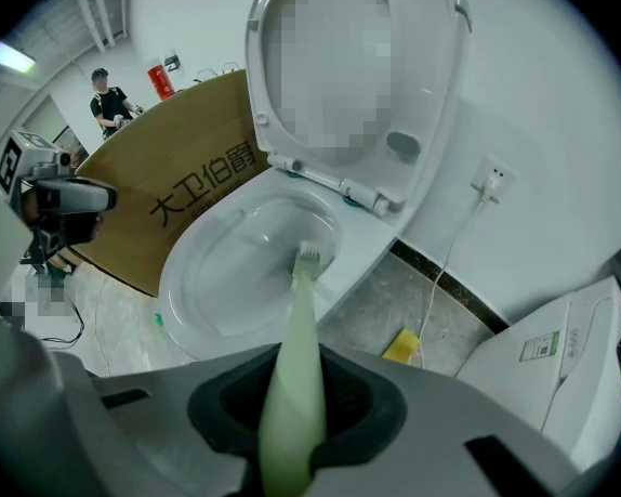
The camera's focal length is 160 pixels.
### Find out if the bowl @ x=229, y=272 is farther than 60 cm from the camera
No.

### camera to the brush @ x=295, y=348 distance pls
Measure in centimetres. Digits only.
8.8

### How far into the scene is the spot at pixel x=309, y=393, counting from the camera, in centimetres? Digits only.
6.1

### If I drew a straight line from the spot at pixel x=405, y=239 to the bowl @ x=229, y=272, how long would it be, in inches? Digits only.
23.9

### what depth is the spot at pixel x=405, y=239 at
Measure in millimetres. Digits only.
580

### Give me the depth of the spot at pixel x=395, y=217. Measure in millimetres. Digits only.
255

